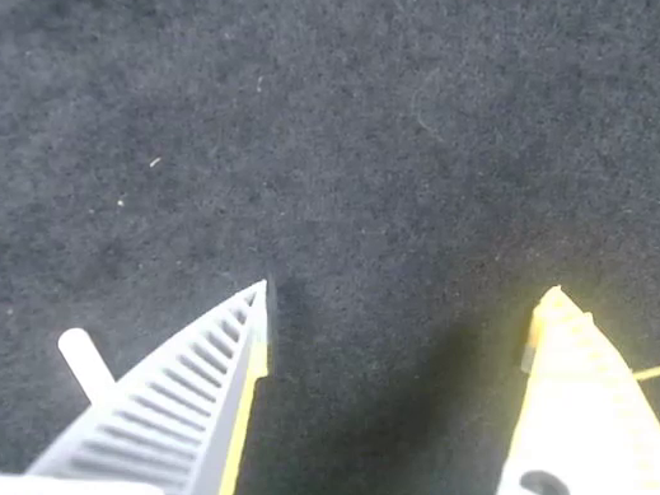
If I'm looking through this camera, how far away is pixel (x=280, y=131)?
0.135 meters.

Looking from the camera, how much further away is pixel (x=524, y=202) than pixel (x=110, y=457)?
0.072 meters.

Estimate how far from the lens pixel (x=491, y=395) is.
0.158 meters.

For pixel (x=112, y=378) and pixel (x=528, y=437), whose distance to the camera is larger?
Pixel (x=112, y=378).

Compute the depth of pixel (x=205, y=29) in camera coordinates.
0.128 meters.

Pixel (x=528, y=437) to pixel (x=524, y=202), how far?
0.081 meters.

